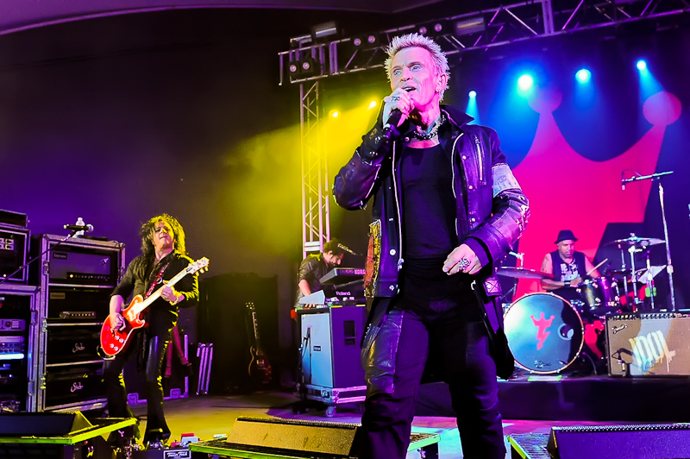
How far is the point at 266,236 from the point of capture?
912 centimetres

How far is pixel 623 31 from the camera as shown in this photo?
307 inches

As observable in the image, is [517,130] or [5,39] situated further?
[517,130]

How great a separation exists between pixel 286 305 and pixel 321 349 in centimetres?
325

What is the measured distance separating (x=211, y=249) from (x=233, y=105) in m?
2.37

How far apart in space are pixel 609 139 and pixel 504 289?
2.70m

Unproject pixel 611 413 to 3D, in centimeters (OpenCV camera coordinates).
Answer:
(232, 160, 489)

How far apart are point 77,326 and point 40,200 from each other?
1755mm

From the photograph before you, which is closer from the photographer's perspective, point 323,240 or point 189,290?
point 189,290

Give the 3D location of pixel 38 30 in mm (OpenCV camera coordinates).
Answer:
(-3982, -2582, 7305)

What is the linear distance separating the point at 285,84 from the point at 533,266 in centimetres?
491

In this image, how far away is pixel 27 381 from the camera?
18.4 ft

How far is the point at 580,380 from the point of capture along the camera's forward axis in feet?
16.6

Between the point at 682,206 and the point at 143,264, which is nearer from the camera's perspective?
the point at 143,264

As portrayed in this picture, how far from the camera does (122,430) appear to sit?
154 inches

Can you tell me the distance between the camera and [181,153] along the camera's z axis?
334 inches

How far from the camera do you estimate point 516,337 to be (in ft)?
19.4

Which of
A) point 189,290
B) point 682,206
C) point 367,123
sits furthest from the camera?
point 367,123

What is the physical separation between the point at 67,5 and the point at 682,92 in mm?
8560

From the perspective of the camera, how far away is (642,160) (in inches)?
318

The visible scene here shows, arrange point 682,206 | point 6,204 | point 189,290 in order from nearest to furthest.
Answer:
point 189,290 → point 6,204 → point 682,206

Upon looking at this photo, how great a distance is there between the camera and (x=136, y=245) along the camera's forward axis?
25.8ft

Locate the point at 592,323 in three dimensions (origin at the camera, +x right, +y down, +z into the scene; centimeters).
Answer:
(294, 111, 670)
